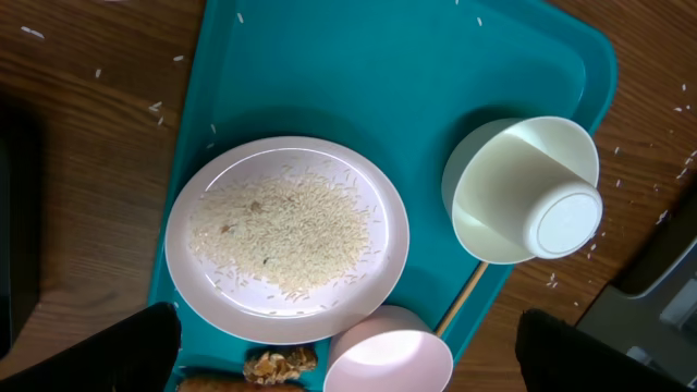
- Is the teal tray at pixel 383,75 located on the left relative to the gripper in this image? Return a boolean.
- False
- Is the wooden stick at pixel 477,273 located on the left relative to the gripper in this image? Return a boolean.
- False
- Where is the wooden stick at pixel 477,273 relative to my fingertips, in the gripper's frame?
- 12.5 centimeters to the right, 14.5 centimeters down, 20.4 centimeters forward.
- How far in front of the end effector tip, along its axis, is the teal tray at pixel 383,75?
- Approximately 19.7 centimeters.
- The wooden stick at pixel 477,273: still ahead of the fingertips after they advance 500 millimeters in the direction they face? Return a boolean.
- False
